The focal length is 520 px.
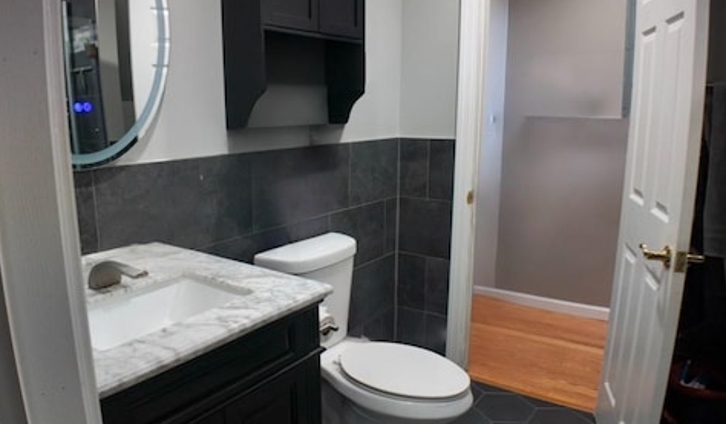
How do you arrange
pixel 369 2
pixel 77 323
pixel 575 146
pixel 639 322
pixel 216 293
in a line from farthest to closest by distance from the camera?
pixel 575 146, pixel 369 2, pixel 639 322, pixel 216 293, pixel 77 323

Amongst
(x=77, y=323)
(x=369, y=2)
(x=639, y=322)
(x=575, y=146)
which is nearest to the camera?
(x=77, y=323)

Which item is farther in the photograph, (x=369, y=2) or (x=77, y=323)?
(x=369, y=2)

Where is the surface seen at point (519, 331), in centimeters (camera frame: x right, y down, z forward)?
(92, 71, 314)

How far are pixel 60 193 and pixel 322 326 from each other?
47.7 inches

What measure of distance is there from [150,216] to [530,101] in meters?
2.57

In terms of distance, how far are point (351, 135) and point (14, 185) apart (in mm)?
1768

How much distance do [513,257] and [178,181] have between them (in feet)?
8.47

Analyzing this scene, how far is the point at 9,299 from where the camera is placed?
499 millimetres

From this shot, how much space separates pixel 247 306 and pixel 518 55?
275 centimetres

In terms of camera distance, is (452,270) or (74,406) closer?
(74,406)

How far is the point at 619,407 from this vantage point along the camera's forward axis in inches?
73.6

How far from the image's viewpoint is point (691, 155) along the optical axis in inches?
53.5

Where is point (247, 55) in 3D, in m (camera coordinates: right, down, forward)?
(-0.36, -0.48, 1.58)

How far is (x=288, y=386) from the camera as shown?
124 cm

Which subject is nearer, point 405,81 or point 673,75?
point 673,75

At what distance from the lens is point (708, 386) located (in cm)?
202

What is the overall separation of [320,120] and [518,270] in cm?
208

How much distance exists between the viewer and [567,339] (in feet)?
10.0

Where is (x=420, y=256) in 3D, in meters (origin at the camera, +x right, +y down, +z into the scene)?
(0.28, 0.22, 2.56)

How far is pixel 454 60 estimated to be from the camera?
2.31 m

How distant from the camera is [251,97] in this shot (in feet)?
5.26

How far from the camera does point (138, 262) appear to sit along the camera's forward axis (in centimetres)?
136
